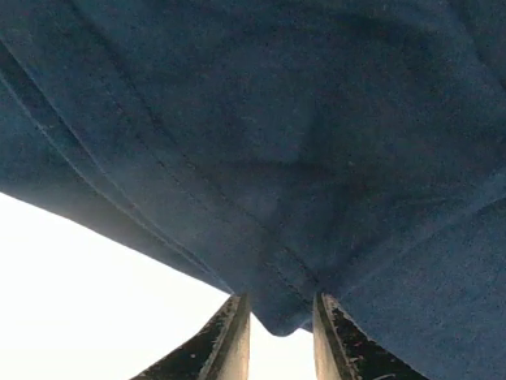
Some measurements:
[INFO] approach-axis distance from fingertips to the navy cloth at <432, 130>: 3.6 cm
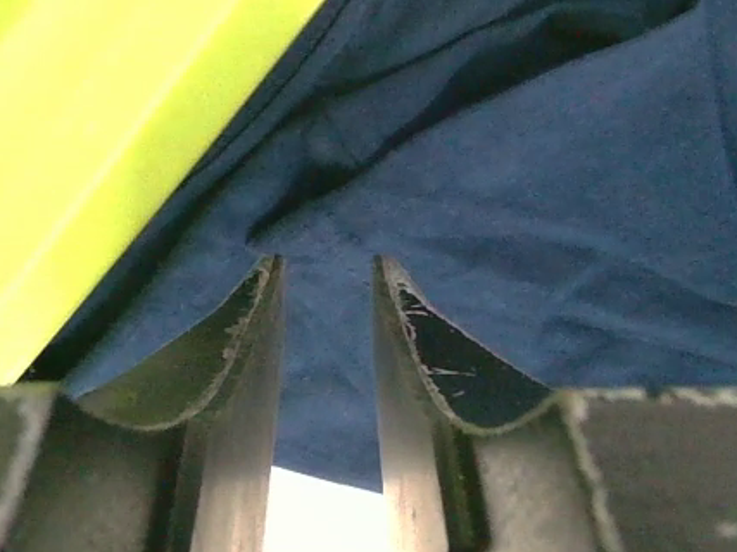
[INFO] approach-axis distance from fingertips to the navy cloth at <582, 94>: 4.4 cm
